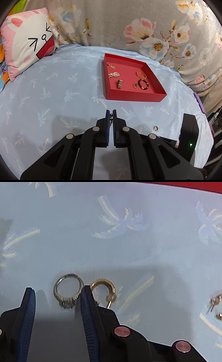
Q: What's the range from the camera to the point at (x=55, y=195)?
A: 0.180 m
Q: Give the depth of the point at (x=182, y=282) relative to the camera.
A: 0.133 m
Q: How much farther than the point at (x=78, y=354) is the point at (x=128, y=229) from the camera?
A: 0.041 m
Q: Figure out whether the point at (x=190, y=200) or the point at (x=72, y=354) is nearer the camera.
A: the point at (x=72, y=354)
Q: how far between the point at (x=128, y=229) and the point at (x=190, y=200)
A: 0.068 m
